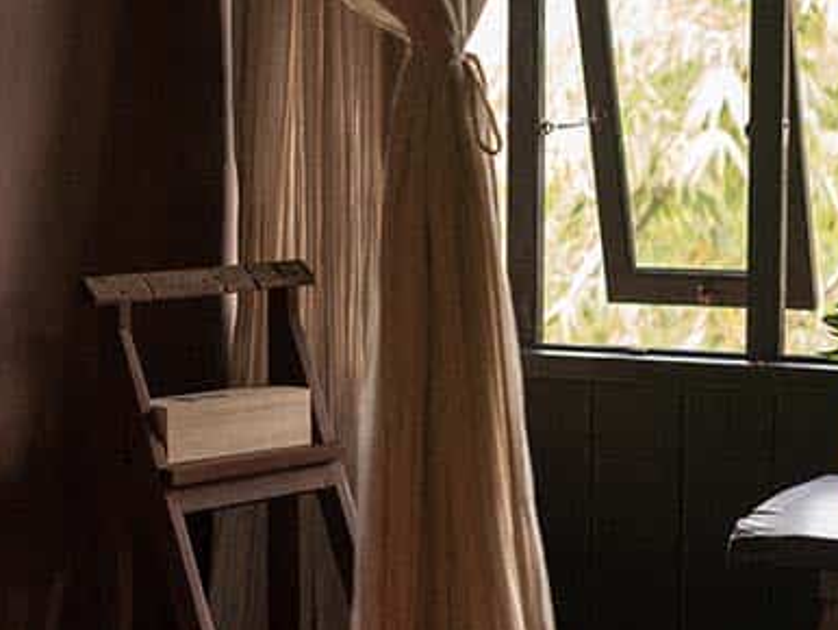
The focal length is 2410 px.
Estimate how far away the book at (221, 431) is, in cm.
417.6
